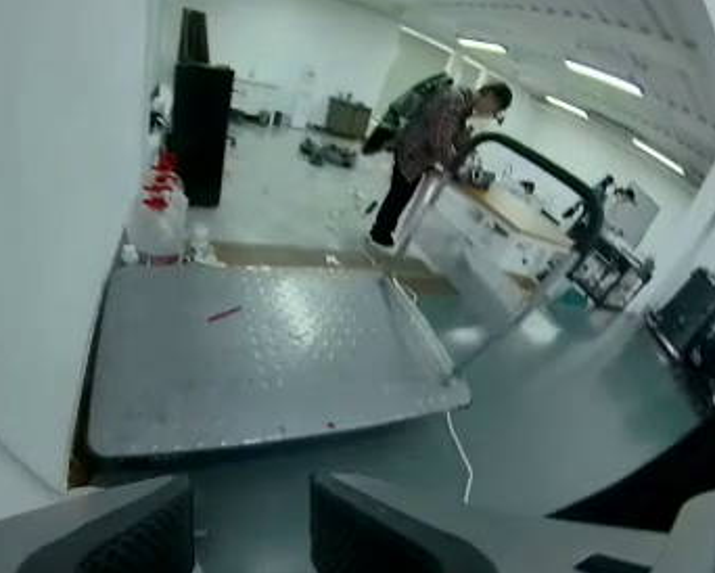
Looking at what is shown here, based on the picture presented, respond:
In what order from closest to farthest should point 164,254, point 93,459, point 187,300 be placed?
point 93,459, point 187,300, point 164,254

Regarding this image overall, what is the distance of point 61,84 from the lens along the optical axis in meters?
0.378

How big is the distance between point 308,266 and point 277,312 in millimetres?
943

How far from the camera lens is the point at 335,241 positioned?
2505 mm

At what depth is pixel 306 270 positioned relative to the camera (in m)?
1.168

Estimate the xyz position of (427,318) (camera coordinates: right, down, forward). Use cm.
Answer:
(34.2, 15.3, 158.2)

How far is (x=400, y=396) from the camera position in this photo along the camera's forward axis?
891mm

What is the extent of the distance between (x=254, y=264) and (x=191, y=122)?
3.871ft

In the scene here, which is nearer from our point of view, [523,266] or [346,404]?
[346,404]

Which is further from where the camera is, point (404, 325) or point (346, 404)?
point (404, 325)

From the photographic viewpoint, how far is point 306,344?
0.892m

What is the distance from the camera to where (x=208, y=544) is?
20.87 inches

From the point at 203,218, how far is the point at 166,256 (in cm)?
95.5

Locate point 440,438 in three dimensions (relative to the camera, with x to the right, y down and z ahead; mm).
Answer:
(310, 513, 1061)

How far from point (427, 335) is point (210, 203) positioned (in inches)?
78.22

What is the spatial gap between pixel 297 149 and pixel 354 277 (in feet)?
12.967

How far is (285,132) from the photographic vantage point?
5334 millimetres

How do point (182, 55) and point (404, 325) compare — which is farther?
point (182, 55)

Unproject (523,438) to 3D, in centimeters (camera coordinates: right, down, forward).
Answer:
(71.7, 59.0, 123.0)

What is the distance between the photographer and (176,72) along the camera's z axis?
162.1 cm

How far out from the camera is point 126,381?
22.41 inches

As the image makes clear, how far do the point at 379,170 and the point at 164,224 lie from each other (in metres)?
4.108

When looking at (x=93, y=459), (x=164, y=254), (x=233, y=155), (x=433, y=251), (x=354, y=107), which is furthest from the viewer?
(x=354, y=107)
